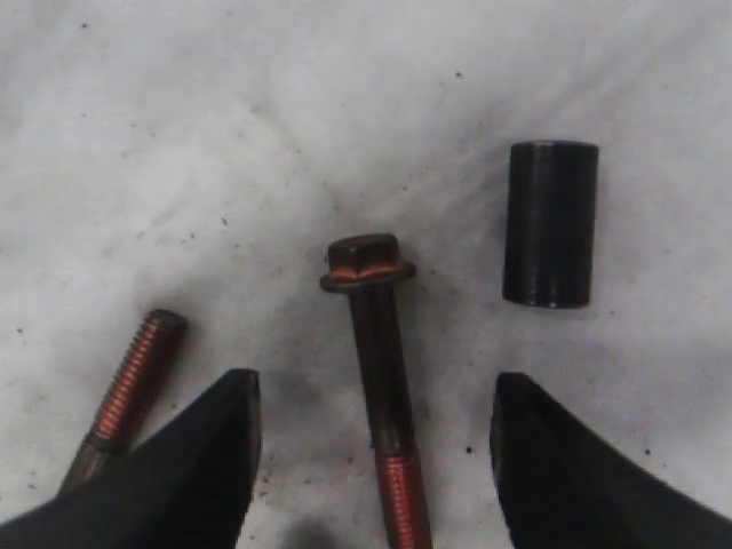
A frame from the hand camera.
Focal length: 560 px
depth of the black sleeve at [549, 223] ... 11.4 centimetres
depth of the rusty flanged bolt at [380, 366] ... 11.9 centimetres
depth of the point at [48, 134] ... 12.3 centimetres
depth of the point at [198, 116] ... 12.4 centimetres
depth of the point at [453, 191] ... 12.7 centimetres
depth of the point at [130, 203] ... 12.4 centimetres
